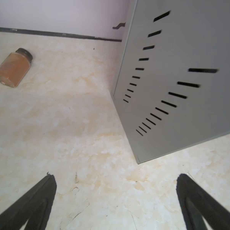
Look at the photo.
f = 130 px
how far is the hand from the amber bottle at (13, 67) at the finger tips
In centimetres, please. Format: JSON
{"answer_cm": 40.5}
